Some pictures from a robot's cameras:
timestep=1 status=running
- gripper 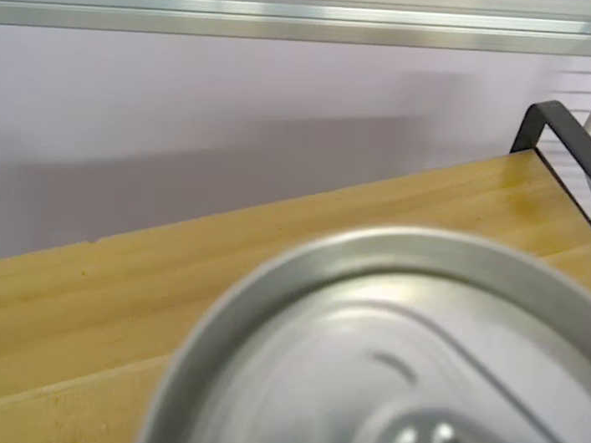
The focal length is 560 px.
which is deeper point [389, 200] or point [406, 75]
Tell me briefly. Point [406, 75].
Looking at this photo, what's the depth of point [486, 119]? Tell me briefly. Point [486, 119] sits about 317mm away.
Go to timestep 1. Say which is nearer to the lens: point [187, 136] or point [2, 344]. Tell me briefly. Pretty sure it's point [2, 344].
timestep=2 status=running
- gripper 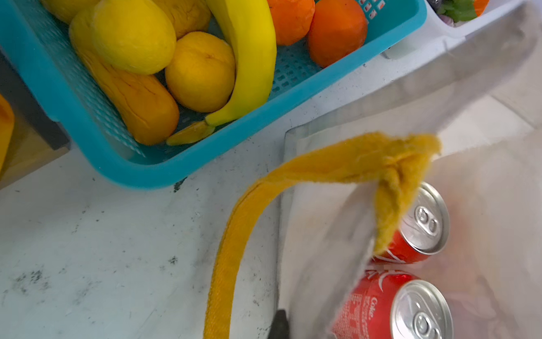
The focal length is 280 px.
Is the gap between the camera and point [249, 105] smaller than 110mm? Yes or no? No.
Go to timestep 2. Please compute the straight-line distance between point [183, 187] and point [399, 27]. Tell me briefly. roughly 262mm
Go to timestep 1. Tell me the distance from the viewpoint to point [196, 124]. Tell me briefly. 331mm.
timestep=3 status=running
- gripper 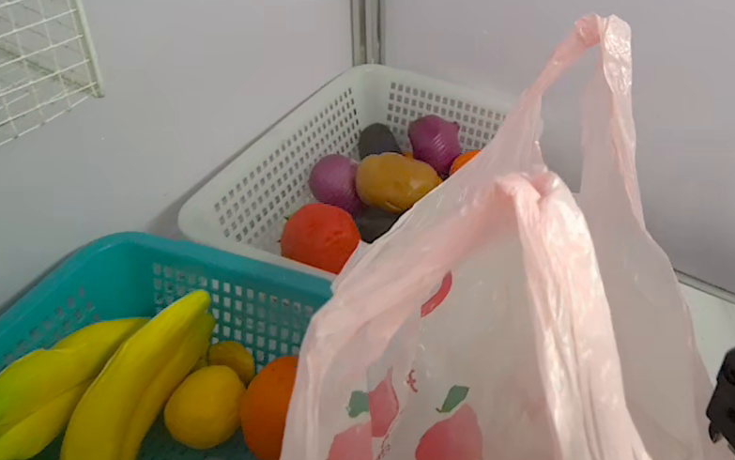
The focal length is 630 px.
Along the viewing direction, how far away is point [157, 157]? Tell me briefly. Maybe 667mm.
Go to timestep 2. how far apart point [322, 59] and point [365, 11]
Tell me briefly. The distance is about 82mm.
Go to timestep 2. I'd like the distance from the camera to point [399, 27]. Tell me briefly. Approximately 272mm.
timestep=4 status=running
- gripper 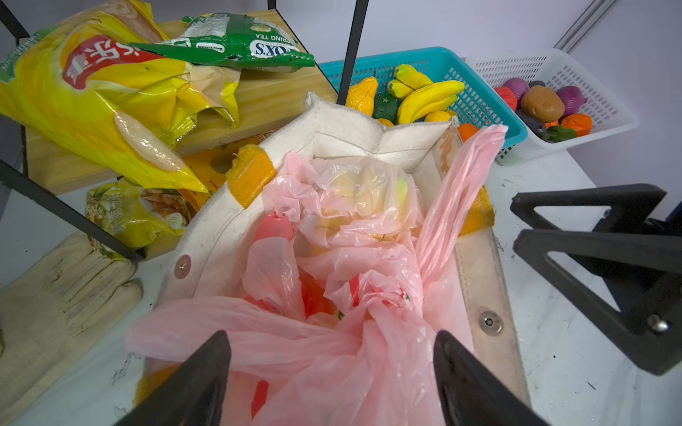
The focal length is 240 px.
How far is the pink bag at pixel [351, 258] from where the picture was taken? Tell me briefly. Looks like 183mm.
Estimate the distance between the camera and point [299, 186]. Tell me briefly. Somewhere near 203mm.
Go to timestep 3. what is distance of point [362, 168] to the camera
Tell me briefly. It's roughly 721mm from the lens.
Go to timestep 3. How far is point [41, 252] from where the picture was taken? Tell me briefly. About 614mm from the camera.
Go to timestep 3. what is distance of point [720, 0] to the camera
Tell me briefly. Maybe 554mm.
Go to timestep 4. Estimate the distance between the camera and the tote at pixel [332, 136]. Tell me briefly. 208mm.
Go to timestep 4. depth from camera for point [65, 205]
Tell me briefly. Close to 206mm.
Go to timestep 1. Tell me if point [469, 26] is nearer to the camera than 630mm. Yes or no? Yes.
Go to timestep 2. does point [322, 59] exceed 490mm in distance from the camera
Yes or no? No.
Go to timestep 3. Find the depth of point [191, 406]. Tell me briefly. The camera is 558mm from point [191, 406].
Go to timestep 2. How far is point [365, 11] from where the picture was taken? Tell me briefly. Maybe 338mm.
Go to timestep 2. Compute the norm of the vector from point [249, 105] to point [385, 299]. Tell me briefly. 176mm
